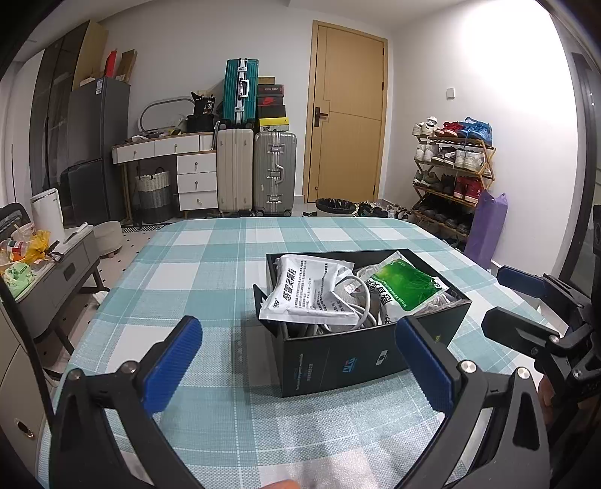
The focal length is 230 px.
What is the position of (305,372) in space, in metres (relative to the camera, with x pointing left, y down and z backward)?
(-0.005, 0.086, -0.147)

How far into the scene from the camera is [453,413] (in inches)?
1.74

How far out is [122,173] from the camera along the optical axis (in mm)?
1567

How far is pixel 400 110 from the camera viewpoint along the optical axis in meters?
2.014

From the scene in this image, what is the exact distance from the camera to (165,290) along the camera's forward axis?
0.898 feet

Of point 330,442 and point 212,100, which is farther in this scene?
point 212,100

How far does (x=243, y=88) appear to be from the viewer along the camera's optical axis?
1474mm

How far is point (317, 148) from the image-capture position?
2.260 m

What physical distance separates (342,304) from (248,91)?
1.926 meters

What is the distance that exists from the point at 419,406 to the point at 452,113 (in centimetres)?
209.5

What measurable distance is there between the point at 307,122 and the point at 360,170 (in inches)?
32.24

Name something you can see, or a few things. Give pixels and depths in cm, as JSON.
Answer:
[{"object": "desk", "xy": [210, 263], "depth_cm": 35.0}, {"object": "black box", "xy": [338, 361], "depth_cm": 15.0}]

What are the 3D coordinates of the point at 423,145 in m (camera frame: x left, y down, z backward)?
(-0.981, -0.825, -1.489)

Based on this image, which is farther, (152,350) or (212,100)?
(212,100)

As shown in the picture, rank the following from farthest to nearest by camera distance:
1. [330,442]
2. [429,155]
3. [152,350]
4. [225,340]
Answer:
[429,155], [225,340], [330,442], [152,350]

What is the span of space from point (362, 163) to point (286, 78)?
4.163 feet

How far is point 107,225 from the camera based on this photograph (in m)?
1.171

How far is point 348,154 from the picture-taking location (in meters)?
2.354
